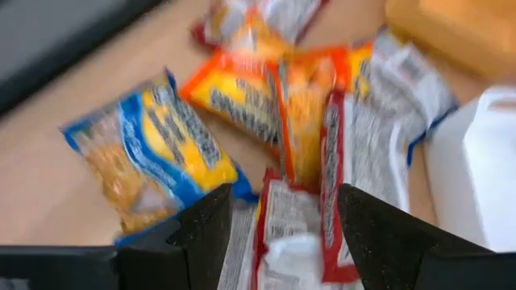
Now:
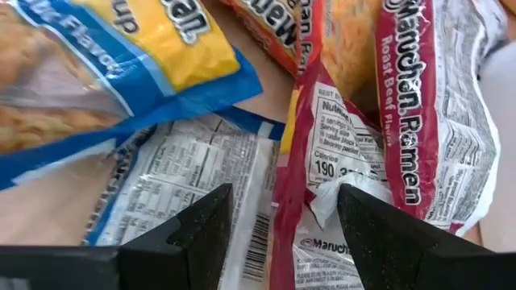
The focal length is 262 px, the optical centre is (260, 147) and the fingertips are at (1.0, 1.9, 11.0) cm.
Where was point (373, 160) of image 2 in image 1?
[311, 221]
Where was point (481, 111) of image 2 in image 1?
[393, 186]
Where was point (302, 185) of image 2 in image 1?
[262, 243]
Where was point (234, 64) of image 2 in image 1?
[235, 175]
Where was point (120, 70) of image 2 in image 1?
[178, 186]
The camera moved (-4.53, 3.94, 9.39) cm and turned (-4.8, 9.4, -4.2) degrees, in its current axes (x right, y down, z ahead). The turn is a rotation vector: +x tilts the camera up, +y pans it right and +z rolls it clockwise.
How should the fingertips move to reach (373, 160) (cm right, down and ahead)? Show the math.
Match in image 1: (311, 221)
Lens distortion: small
Corrected for the turn = (311, 221) rotated by (4.8, -9.4, 4.2) degrees = (262, 199)
Shift in x = 262 - 373 = -111 px
Pixels from centre = 262 - 260 = 2 px
Depth = (focal length * move right - pixels from centre * move ahead) / shift = (262 * (-4.53) - 2 * 9.39) / (-111) = (-1186.86 - 18.78) / (-111) = -1205.64 / (-111) = 10.9 cm
Right of the camera = (x - centre x) * depth / focal length = (373 - 260) * 10.9 / 262 = 4.7 cm
Down from the camera = (y - centre y) * depth / focal length = (160 - 147) * 10.9 / 262 = 0.5 cm
From the fingertips = (right, down, depth) - fingertips = (4.7, 0.5, 10.9) - (1.0, 1.9, 11.0) = (3.7, -1.4, -0.1) cm
If I closed now, would that point be between the fingertips? maybe
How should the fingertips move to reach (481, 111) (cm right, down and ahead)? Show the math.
Match in image 1: (393, 186)
Lens distortion: small
Corrected for the turn = (393, 186) rotated by (4.8, -9.4, 4.2) degrees = (340, 169)
Shift in x = 340 - 481 = -141 px
Pixels from centre = 340 - 260 = 80 px
Depth = (focal length * move right - pixels from centre * move ahead) / shift = (262 * (-4.53) - 80 * 9.39) / (-141) = (-1186.86 - 751.2) / (-141) = -1938.06 / (-141) = 13.7 cm
Right of the camera ≈ 11.7 cm
Down from the camera ≈ -1.9 cm
From the fingertips = (right, down, depth) - fingertips = (11.7, -1.9, 13.7) - (1.0, 1.9, 11.0) = (10.7, -3.8, 2.7) cm
If I closed now, would that point be between the fingertips? no
